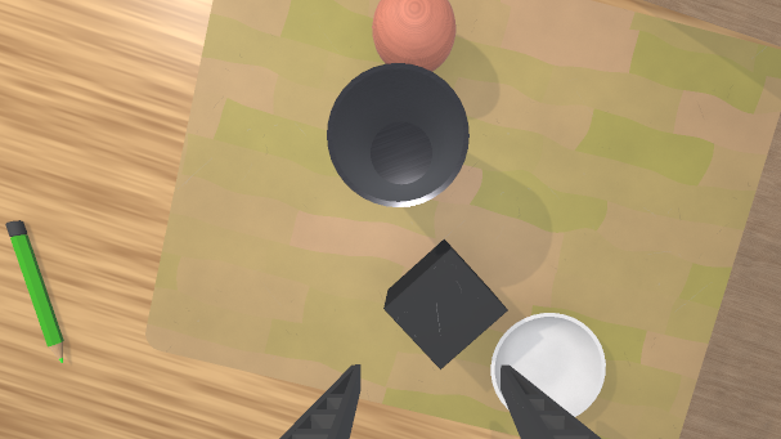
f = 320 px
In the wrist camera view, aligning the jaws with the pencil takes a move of 305 millimeters left and 20 millimeters up.
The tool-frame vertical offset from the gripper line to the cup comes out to 138 millimeters up.
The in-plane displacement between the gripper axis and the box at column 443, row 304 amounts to 12 millimeters right and 19 millimeters up.
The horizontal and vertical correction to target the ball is 8 millimeters left and 192 millimeters up.
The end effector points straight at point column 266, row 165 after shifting 123 millimeters left and 115 millimeters up.
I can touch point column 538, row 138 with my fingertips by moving 90 millimeters right, 136 millimeters up and 98 millimeters forward.
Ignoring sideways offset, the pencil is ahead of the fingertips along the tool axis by 92 millimeters.
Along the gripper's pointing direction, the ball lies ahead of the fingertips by 42 millimeters.
